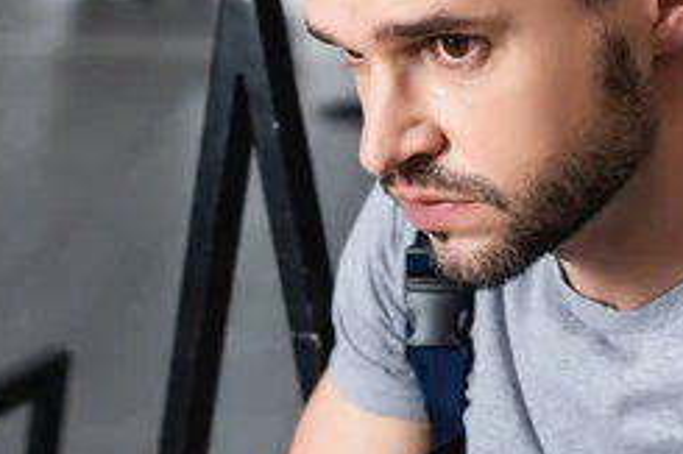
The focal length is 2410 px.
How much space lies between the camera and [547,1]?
4.94 feet

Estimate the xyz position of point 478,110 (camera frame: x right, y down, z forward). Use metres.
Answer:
(0.09, -0.07, 1.53)

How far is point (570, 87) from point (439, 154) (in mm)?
98

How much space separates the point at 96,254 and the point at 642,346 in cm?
391

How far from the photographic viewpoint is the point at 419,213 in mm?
1581

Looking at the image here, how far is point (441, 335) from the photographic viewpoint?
5.84 ft

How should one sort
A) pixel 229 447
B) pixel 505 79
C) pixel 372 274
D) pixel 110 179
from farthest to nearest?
pixel 110 179 > pixel 229 447 > pixel 372 274 > pixel 505 79

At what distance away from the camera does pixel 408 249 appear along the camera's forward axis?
5.91ft

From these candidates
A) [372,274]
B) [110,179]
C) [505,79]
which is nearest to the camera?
[505,79]

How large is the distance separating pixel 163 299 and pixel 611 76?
3703 mm

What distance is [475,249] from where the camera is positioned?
157cm

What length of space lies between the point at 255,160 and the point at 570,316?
1.49ft

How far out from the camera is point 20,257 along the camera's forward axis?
550 cm

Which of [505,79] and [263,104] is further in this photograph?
[263,104]

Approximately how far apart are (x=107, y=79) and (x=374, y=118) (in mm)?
5718

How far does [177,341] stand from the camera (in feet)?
6.66

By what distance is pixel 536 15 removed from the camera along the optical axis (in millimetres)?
1503

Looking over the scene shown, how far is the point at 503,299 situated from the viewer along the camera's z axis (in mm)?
1762

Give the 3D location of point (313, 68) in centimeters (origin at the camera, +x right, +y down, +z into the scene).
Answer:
(-8, -47, 722)

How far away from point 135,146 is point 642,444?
4846 millimetres

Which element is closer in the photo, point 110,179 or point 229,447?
point 229,447

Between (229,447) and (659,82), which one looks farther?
(229,447)

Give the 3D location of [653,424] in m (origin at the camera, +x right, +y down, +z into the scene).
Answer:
(0.21, 0.14, 1.64)
